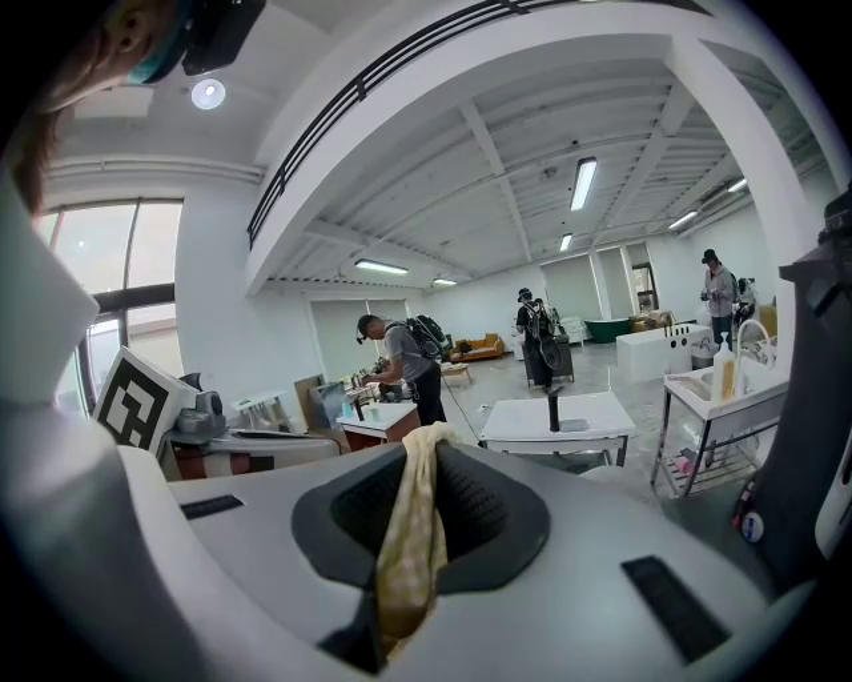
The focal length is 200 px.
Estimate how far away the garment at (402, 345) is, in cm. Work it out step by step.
Actual size ≈ 47.4 cm
Edge pixels: (389, 326), (421, 373)
Apparent size = √((421 − 389)² + (373 − 326)²) = 57 px
Distance from the camera = focal length × actual size ÷ apparent size = 200 × 47.4 ÷ 57 = 166.3 cm
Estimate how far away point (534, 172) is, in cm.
175.8
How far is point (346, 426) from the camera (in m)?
1.53
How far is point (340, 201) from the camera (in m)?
1.75
